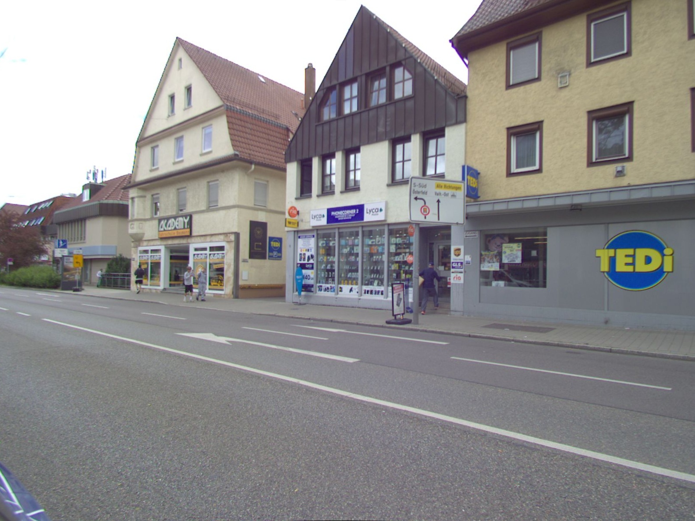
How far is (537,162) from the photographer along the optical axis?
42.2 ft

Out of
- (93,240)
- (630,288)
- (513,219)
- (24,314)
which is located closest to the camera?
(630,288)

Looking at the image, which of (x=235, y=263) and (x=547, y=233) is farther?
(x=235, y=263)

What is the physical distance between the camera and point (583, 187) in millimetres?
11935

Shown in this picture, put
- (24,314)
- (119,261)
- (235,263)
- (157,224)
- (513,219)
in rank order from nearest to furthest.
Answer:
(513,219) → (24,314) → (235,263) → (157,224) → (119,261)

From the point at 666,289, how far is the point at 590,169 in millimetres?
3515

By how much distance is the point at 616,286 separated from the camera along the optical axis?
11.3 m

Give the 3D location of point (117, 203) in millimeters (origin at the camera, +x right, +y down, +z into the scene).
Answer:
(-22716, -5487, 42447)

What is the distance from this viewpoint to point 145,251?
95.8ft

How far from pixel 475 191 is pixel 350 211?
5201 millimetres

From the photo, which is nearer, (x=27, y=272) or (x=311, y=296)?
(x=311, y=296)

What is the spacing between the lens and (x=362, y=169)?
668 inches

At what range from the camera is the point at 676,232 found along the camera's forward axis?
1058 centimetres

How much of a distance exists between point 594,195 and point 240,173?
16741 mm

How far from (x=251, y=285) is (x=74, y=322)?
1132 centimetres

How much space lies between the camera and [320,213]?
18.2 meters

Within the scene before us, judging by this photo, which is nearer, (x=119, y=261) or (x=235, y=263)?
(x=235, y=263)

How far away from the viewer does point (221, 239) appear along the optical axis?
2315 cm

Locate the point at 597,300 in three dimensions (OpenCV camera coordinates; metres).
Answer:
(6.66, 1.03, 11.62)

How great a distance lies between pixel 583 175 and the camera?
12.0 m

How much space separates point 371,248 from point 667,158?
374 inches

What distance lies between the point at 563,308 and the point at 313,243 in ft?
33.7

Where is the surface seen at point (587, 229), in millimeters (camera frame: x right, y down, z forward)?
(6508, -813, 11812)
